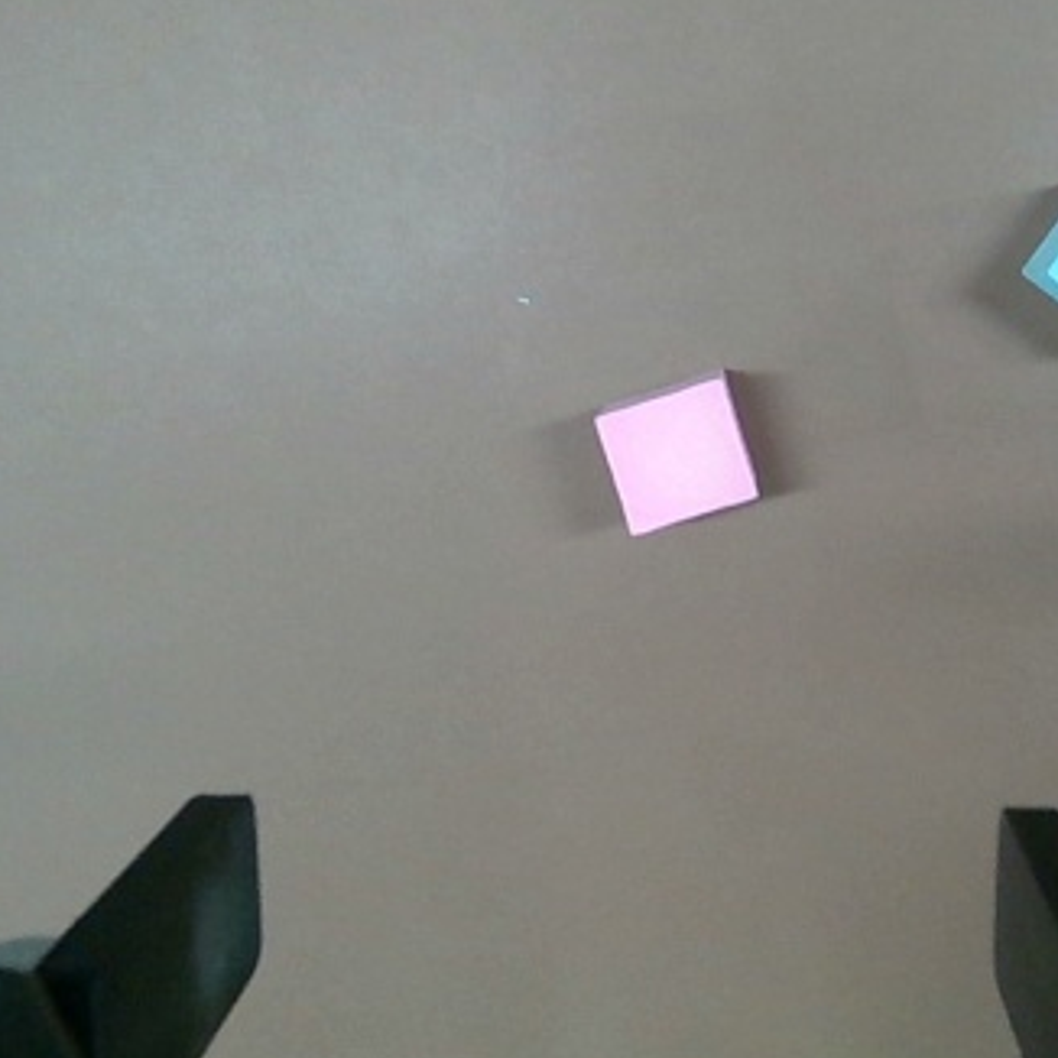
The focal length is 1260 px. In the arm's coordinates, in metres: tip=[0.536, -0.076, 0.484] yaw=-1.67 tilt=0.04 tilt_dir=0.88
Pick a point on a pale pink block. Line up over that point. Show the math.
Pale pink block: pixel (673, 446)
Going straight down, the gripper lands at: (717, 470)
Offset right in the image ≈ -0.020 m
Offset up in the image ≈ 0.011 m
Image right, in the arm's axes = (cos(yaw), sin(yaw)) = (cos(-1.67), sin(-1.67)) = (-0.099, -0.995)
Image up, in the arm's axes = (-sin(yaw), cos(yaw)) = (0.995, -0.099)
Move = offset right × image right + offset up × image up = -0.020 × (-0.099, -0.995) + 0.011 × (0.995, -0.099) = (0.013, 0.019) m
Target = tip + move = (0.536, -0.076) + (0.013, 0.019) = (0.549, -0.057) m
Length of the move = √(0.013² + 0.019²) = 0.023 m
Lined up before the move (within 0.02 m)? 0.023 ≥ 0.02, so no
